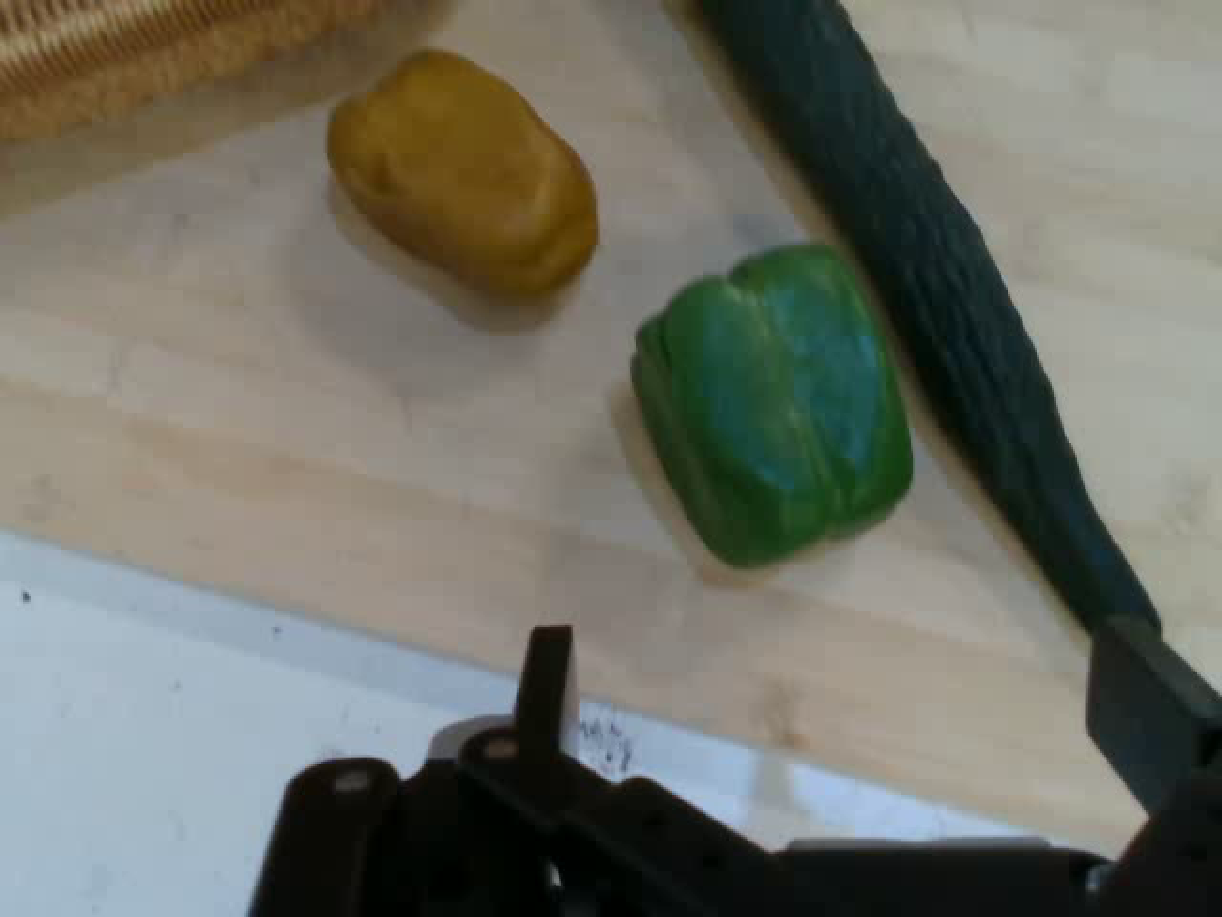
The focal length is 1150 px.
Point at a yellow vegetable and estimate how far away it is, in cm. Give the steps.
Location: (443, 153)
Opposite edges: (377, 86), (565, 282)
Span in pixels = √((565 - 377)² + (282 - 86)²) = 272 px
True span ≈ 8.3 cm
Distance = focal length · true span / span in pixels = 1150 · 8.3 / 272 = 35.1 cm
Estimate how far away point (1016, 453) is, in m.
0.35
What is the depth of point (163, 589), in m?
0.36
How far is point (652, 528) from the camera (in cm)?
36.1
